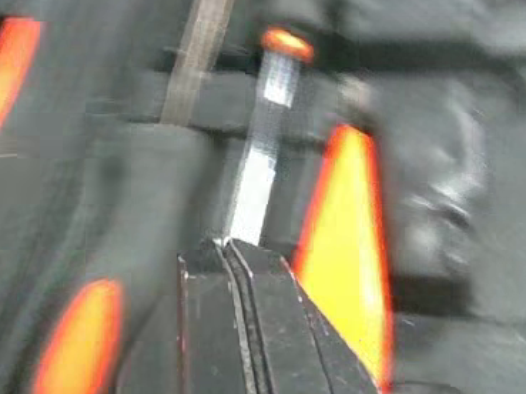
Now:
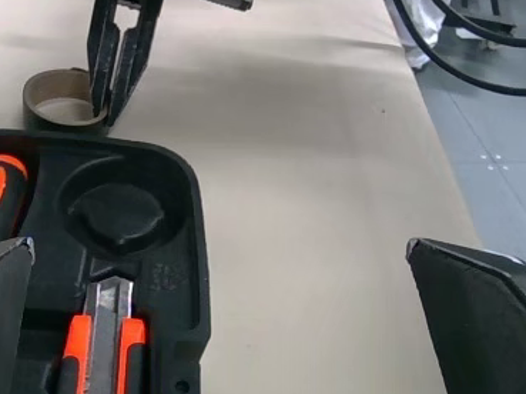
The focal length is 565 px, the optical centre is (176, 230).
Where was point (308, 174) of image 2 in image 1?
out of view
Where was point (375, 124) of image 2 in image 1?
out of view
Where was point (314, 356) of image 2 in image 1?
out of view
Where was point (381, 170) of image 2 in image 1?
out of view
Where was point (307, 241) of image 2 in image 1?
out of view
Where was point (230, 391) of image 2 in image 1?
out of view
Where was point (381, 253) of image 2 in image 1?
out of view
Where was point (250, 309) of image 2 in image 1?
out of view
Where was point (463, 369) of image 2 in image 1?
on the gripper
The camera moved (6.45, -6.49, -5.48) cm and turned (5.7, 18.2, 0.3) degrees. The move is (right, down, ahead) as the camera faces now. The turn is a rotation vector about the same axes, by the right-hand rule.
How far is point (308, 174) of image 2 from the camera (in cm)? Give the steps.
Match in image 1: out of view, so can't triangulate
Depth by eye ~ 29.3 cm
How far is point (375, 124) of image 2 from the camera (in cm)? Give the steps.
Match in image 1: out of view, so can't triangulate
Depth by eye ~ 32.6 cm
